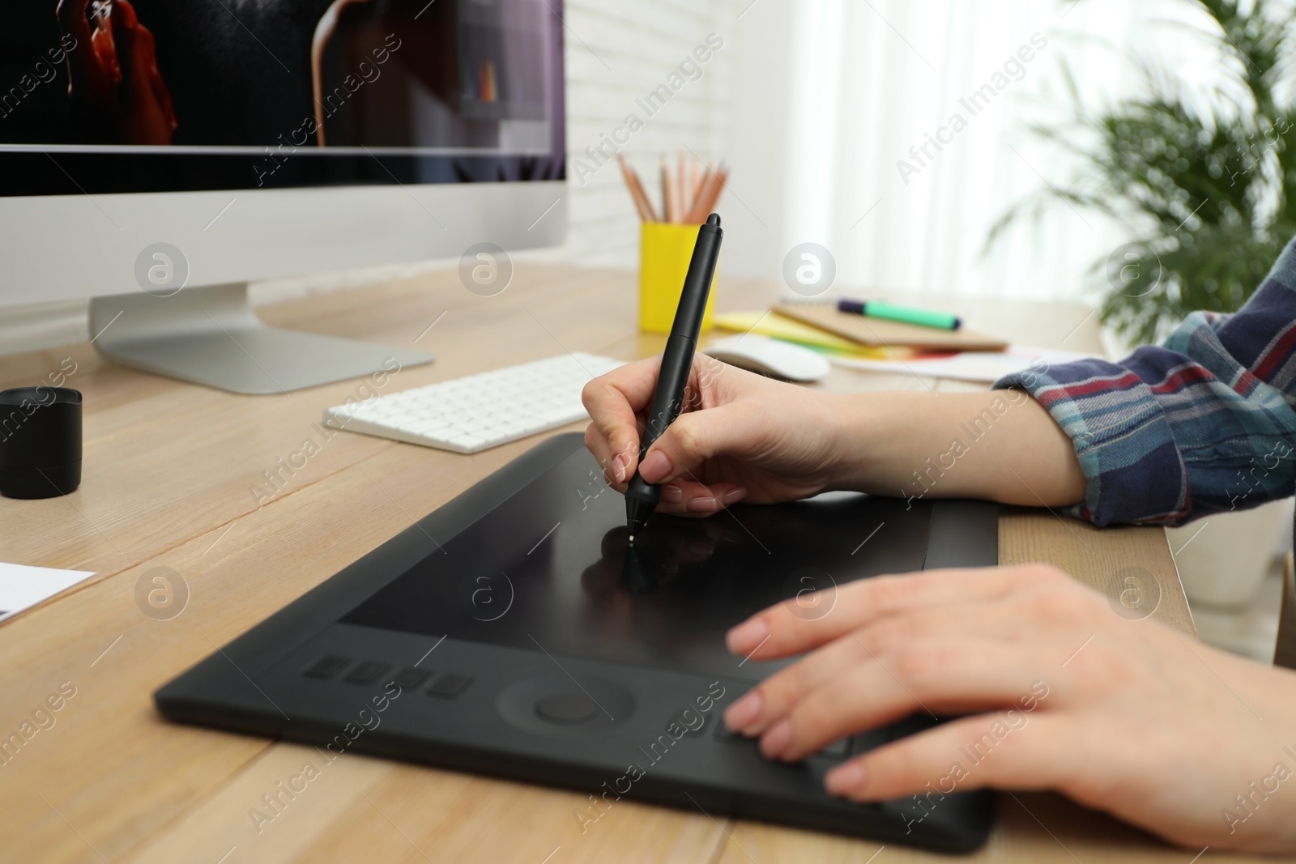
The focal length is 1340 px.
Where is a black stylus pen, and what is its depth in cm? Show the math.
Pixel: (675, 365)
Edge pixels: (632, 542), (714, 213)
Apparent span = √((714 - 632)² + (542 - 213)²) = 339 px
True span ≈ 15.6 cm
Depth = focal length · true span / apparent span = 1340 · 15.6 / 339 = 61.7 cm
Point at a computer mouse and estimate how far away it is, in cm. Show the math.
Pixel: (770, 356)
Edge pixels: (708, 345), (829, 369)
Apparent span = √((829 - 708)² + (369 - 345)²) = 123 px
True span ≈ 7.9 cm
Depth = focal length · true span / apparent span = 1340 · 7.9 / 123 = 86.1 cm
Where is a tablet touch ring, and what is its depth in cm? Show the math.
Pixel: (564, 705)
Edge pixels: (496, 705), (634, 705)
Apparent span = 634 - 496 = 138 px
True span ≈ 4.6 cm
Depth = focal length · true span / apparent span = 1340 · 4.6 / 138 = 44.7 cm
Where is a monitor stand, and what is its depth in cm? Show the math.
Pixel: (230, 342)
Edge pixels: (90, 321), (429, 360)
Apparent span = √((429 - 90)² + (360 - 321)²) = 341 px
True span ≈ 21.6 cm
Depth = focal length · true span / apparent span = 1340 · 21.6 / 341 = 84.9 cm
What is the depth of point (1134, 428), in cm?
64.0
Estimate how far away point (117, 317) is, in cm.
84.2
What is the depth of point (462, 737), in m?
0.43
